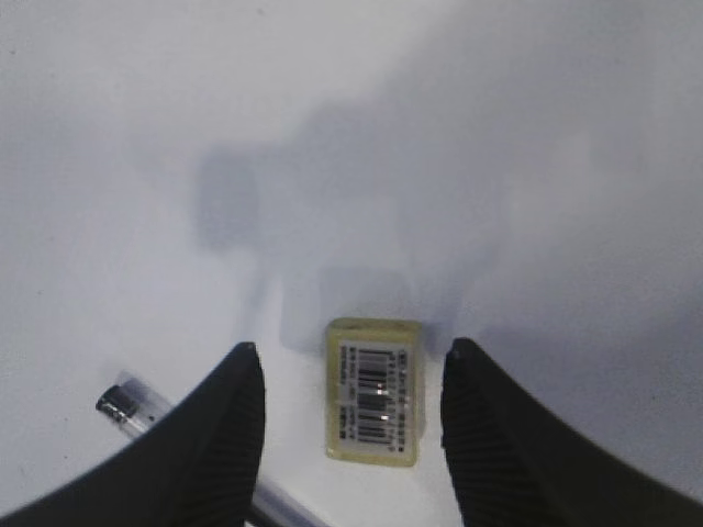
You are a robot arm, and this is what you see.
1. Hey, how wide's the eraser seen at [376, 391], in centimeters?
2.3 centimeters
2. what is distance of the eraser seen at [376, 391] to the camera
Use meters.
0.124 meters
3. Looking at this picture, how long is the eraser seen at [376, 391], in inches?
1.3 inches
